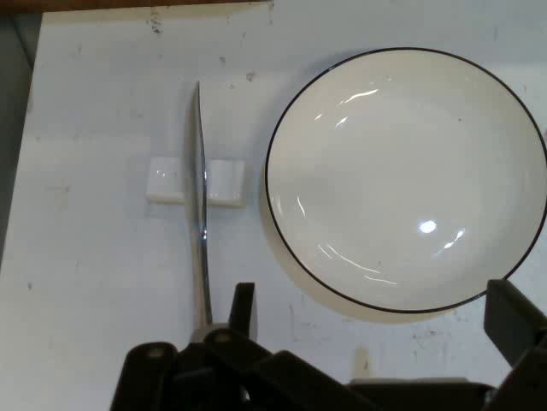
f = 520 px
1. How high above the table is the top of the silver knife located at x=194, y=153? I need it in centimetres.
1.6
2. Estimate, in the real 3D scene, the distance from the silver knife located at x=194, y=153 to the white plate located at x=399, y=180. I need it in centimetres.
15.4
